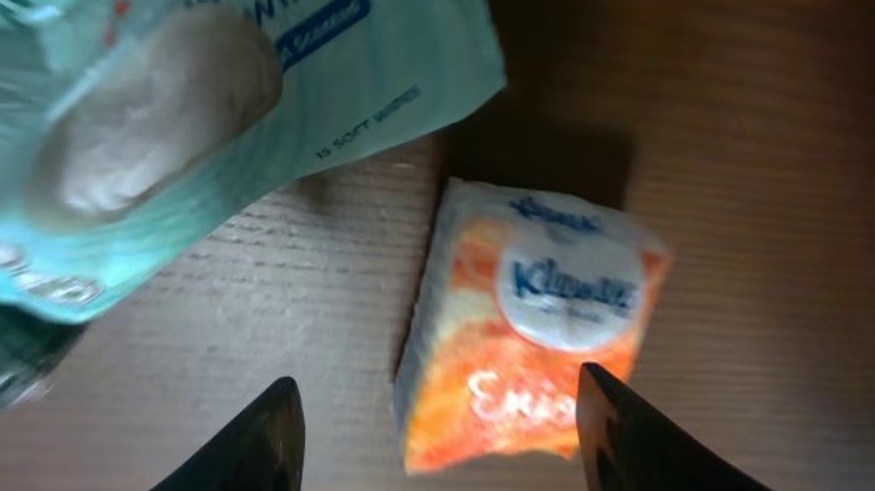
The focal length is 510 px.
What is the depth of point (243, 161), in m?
0.09
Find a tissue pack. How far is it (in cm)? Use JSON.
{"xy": [534, 321], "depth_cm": 10.6}
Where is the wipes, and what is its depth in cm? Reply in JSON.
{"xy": [199, 94], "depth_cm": 7.9}
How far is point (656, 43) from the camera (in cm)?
12.7
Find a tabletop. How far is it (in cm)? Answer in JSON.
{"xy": [808, 139], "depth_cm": 14.6}
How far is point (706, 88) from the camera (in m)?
0.13
